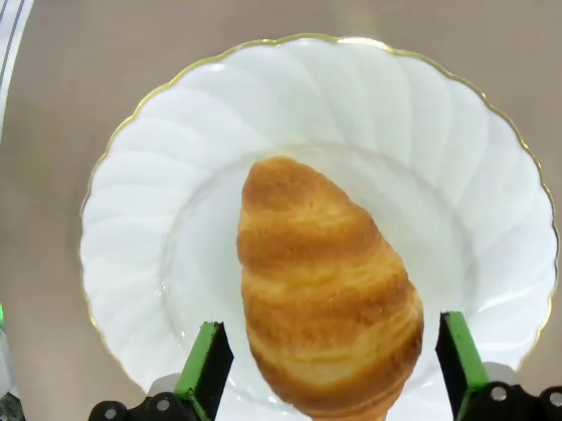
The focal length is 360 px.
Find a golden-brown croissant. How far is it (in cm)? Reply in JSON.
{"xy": [327, 302], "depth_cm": 11.6}
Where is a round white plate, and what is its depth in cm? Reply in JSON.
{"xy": [452, 151], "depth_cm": 12.5}
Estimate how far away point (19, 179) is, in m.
0.142
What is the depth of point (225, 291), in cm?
15.6
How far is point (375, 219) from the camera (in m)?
0.139
